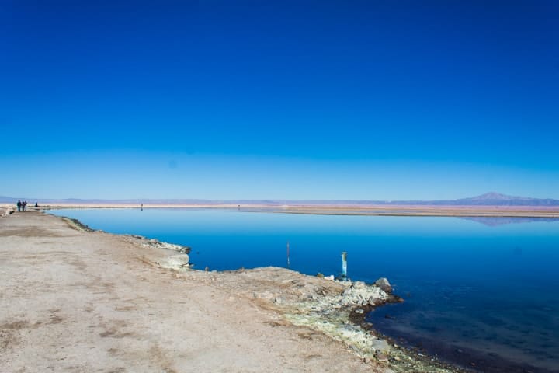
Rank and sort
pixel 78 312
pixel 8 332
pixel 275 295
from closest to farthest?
pixel 8 332
pixel 78 312
pixel 275 295

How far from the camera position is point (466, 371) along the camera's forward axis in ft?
30.6

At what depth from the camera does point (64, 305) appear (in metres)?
10.4

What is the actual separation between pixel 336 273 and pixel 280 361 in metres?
13.9

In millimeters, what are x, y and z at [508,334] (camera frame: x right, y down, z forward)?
(7255, 4677, 11961)

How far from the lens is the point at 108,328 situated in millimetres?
8875

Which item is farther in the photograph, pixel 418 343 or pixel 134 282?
pixel 134 282

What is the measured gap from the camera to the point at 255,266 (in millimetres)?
22812

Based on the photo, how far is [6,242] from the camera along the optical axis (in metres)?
21.9

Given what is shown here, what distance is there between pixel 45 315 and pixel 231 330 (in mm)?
4769

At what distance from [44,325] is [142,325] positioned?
2.22 m

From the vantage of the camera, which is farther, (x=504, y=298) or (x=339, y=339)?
(x=504, y=298)

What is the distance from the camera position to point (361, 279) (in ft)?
65.1

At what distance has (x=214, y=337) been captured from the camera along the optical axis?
346 inches

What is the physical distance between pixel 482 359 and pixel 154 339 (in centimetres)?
848

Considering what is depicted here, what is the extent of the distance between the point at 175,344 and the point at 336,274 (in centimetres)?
1381

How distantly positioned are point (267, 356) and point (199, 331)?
2.04m

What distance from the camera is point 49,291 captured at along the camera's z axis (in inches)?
462

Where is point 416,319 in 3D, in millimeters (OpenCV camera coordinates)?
(4849, 4711, 13383)

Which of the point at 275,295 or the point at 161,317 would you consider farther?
the point at 275,295

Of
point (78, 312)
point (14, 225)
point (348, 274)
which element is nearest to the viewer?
point (78, 312)

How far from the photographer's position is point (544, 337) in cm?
1170

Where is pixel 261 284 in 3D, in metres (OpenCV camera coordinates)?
(-0.75, 4.06, 15.62)
